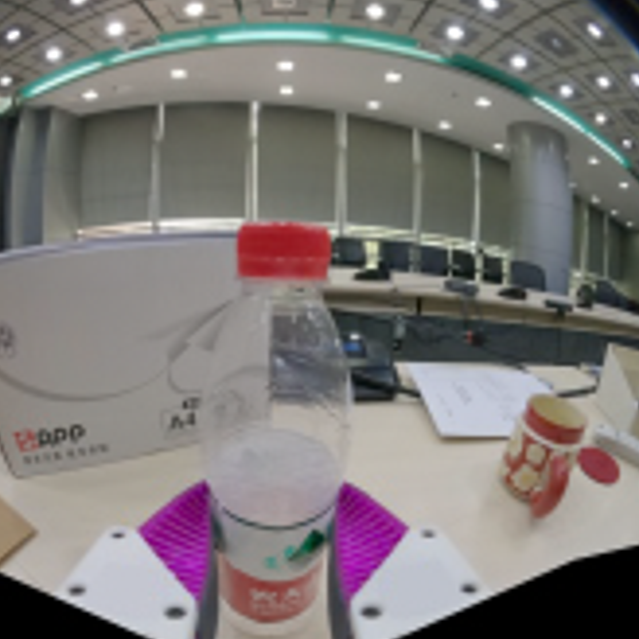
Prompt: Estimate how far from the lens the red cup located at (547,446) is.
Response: It's roughly 9.9 inches from the lens.

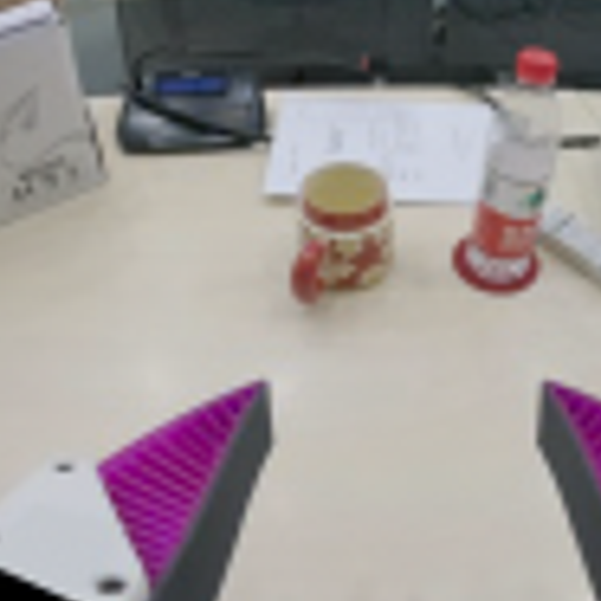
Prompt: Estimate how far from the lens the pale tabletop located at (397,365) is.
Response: It's roughly 18.9 inches from the lens.

